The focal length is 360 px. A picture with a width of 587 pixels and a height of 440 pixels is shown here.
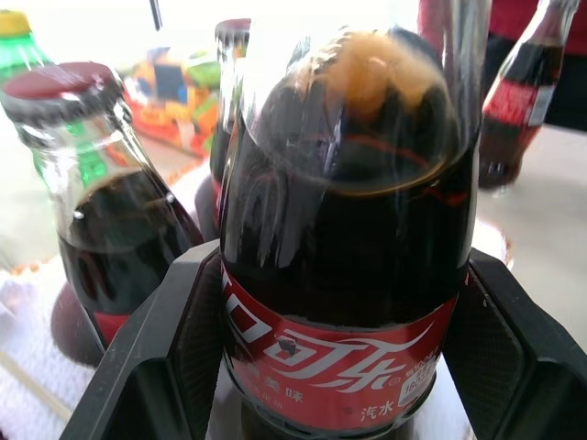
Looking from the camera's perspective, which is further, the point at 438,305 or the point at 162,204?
the point at 162,204

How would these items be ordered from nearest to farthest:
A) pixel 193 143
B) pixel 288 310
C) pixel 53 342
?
pixel 288 310 → pixel 53 342 → pixel 193 143

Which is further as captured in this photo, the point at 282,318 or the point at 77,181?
the point at 77,181

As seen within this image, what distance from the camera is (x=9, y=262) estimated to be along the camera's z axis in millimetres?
299

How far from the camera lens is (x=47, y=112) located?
95 millimetres

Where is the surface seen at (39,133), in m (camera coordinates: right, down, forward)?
(-0.070, -0.024, 0.098)

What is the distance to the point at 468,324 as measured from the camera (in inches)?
2.83

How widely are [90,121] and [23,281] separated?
0.104m

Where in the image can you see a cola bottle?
(348, 275)

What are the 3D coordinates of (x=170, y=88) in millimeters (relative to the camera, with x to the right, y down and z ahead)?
(-147, -159, 427)

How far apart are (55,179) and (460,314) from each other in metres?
0.118

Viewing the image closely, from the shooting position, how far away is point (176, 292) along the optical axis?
2.75 inches

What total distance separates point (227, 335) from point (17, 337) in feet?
0.393

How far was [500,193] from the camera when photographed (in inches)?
15.20

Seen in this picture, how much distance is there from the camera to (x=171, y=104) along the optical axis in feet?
1.374

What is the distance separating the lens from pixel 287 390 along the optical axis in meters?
0.069

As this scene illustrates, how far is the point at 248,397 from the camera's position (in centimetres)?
7.8

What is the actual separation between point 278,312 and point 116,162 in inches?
3.19
